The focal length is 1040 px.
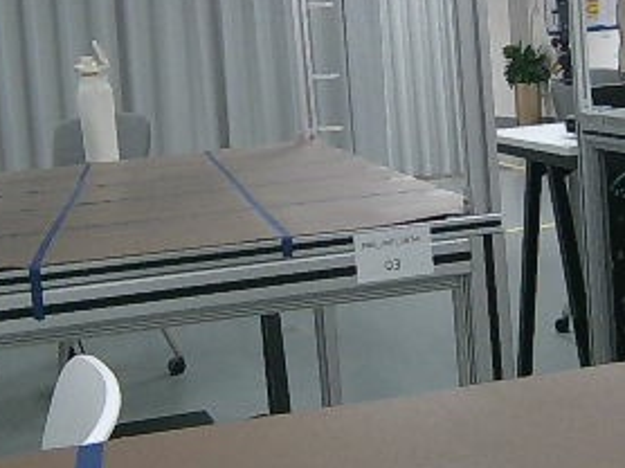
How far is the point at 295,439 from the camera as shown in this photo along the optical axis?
0.41m

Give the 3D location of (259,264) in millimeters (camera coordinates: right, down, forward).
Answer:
(-52, 30, 1037)

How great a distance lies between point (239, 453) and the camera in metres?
0.41

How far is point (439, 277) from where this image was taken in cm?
107.6

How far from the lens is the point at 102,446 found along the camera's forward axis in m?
0.43

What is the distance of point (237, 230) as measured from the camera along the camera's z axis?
43.81 inches

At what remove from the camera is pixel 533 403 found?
1.400 ft

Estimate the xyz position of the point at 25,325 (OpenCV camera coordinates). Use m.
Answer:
(-0.270, 0.085, 1.008)

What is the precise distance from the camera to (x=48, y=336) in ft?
3.36

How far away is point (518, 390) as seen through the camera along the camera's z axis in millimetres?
442

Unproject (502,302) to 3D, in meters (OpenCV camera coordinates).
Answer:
(0.200, 0.072, 1.094)

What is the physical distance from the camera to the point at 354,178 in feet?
4.83
